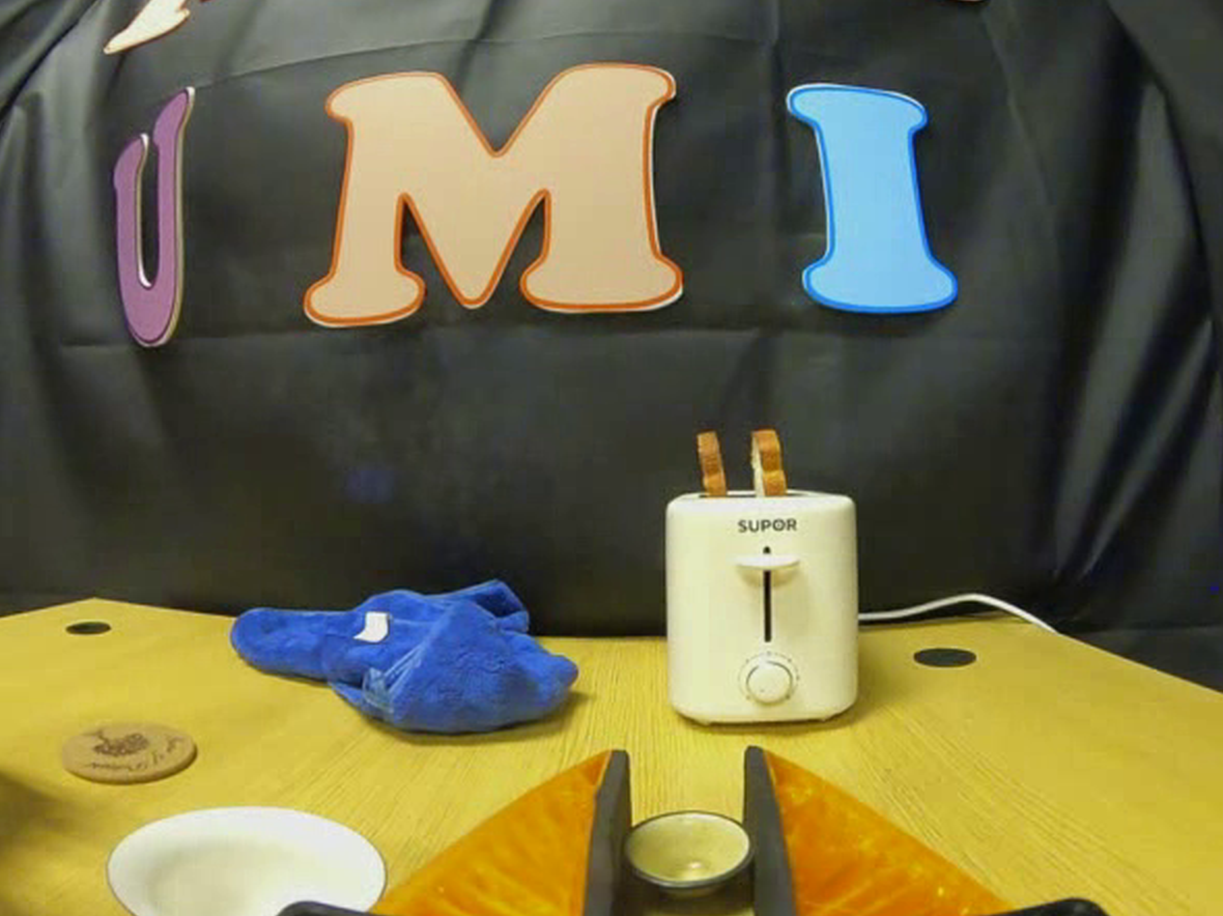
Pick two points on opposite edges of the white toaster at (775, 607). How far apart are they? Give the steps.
Actual span: about 13.0 cm
Opposite edges: (666, 607), (857, 607)
Span in pixels = 857 - 666 = 191 px
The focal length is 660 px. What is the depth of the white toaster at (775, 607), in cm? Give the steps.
Depth = focal length * actual span / span in pixels = 660 * 13.0 / 191 = 44.9 cm
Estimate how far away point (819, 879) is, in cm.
8.8
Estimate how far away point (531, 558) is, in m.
0.668
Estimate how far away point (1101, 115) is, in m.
0.597
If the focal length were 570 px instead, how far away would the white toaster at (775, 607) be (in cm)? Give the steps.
Depth = focal length * actual span / span in pixels = 570 * 13.0 / 191 = 38.8 cm
